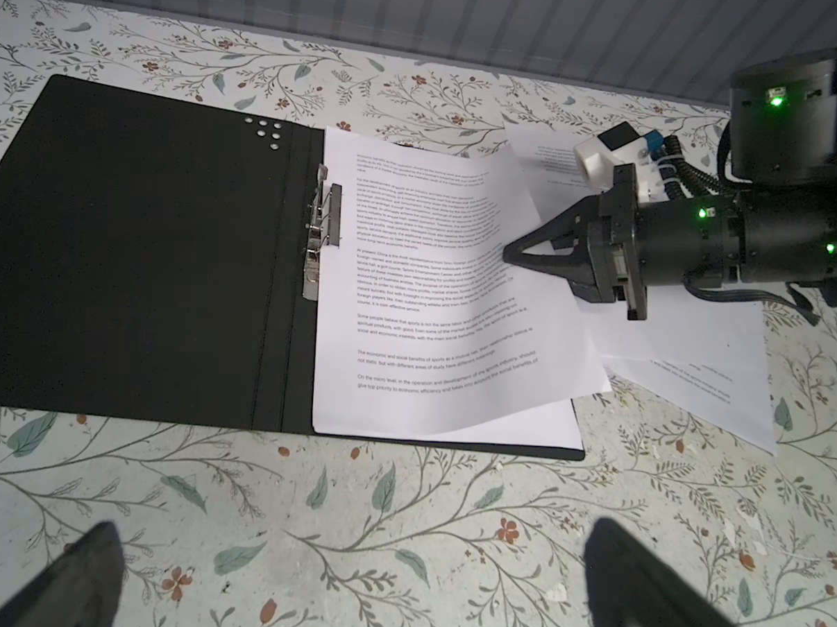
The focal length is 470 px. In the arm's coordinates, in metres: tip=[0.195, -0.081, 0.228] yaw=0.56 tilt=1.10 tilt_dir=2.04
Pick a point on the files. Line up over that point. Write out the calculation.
Files: at (429, 308)
Going straight down, the gripper lands at: (275, 611)
Offset right in the image ≈ 0.113 m
Offset up in the image ≈ 0.203 m
Image right, in the arm's axes = (cos(yaw), sin(yaw)) = (cos(0.56), sin(0.56)) = (0.847, 0.531)
Image up, in the arm's axes = (-sin(yaw), cos(yaw)) = (-0.531, 0.847)
Move = offset right × image right + offset up × image up = 0.113 × (0.847, 0.531) + 0.203 × (-0.531, 0.847) = (-0.012, 0.232) m
Target = tip + move = (0.195, -0.081) + (-0.012, 0.232) = (0.183, 0.151) m
Distance to move = √((-0.012)² + 0.232²) = 0.232 m
Already lined up (within 0.02 m)? 0.232 ≥ 0.02, so no
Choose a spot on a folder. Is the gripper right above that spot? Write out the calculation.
Folder: at (117, 267)
Going straight down, the gripper lands at: (275, 611)
Offset right in the image ≈ -0.140 m
Offset up in the image ≈ 0.206 m
Image right, in the arm's axes = (cos(yaw), sin(yaw)) = (cos(0.56), sin(0.56)) = (0.847, 0.531)
Image up, in the arm's axes = (-sin(yaw), cos(yaw)) = (-0.531, 0.847)
Move = offset right × image right + offset up × image up = -0.140 × (0.847, 0.531) + 0.206 × (-0.531, 0.847) = (-0.228, 0.100) m
Target = tip + move = (0.195, -0.081) + (-0.228, 0.100) = (-0.033, 0.019) m
Distance to move = √((-0.228)² + 0.100²) = 0.249 m
Lined up (within 0.02 m)? 0.249 ≥ 0.02, so no
